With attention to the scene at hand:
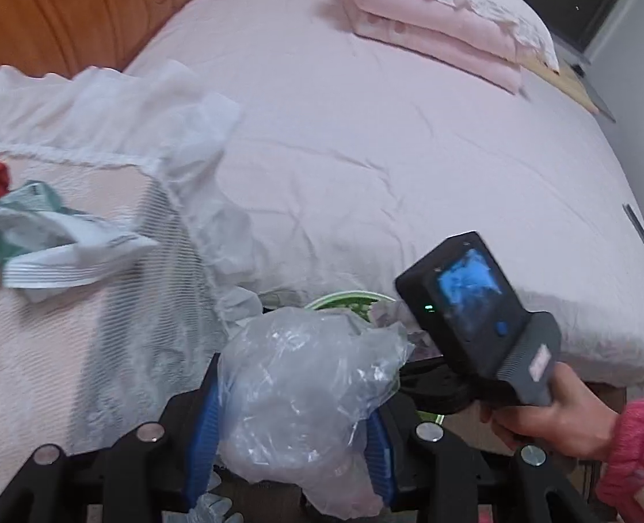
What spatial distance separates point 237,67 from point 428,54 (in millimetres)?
620

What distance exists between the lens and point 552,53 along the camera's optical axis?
85.1 cm

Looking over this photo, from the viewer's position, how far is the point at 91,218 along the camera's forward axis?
152 mm

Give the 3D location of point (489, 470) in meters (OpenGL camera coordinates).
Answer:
(0.042, -0.049, -0.068)

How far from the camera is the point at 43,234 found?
0.125 m

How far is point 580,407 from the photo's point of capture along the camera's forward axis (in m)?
0.175

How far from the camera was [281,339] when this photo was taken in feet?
0.357

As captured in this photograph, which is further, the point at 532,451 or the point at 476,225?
the point at 476,225

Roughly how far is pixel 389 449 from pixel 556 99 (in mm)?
1678

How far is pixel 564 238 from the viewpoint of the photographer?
0.724m

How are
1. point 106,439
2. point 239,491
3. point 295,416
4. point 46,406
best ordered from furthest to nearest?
point 239,491 → point 106,439 → point 46,406 → point 295,416

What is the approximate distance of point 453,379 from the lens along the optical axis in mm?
203

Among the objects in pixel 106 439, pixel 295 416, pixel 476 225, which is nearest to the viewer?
pixel 295 416

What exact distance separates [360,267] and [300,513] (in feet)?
2.330

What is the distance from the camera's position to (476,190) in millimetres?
706

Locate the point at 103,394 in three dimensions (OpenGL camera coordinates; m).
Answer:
(-0.111, -0.068, -0.147)

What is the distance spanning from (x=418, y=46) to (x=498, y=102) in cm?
30.6

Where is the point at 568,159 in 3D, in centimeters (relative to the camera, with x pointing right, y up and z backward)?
(81.8, 34.6, -92.5)

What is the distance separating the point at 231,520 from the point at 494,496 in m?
0.716

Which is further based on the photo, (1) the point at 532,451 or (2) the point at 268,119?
(2) the point at 268,119

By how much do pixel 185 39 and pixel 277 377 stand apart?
1.001 m

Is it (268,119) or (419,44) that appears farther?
(419,44)

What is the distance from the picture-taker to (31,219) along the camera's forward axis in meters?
0.121
